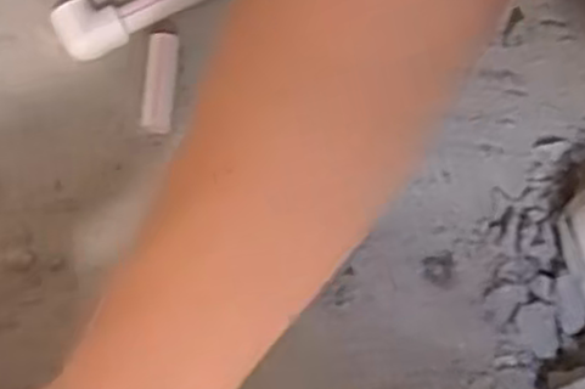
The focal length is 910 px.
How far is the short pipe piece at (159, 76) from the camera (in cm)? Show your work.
Opposite edges: (166, 30), (154, 135)
True size ~ 7.2 cm
Size in the image = sqrt((166 - 154)**2 + (135 - 30)**2) = 106 px
Depth = focal length * true size / size in the image = 910 * 7.2 / 106 = 61.8 cm
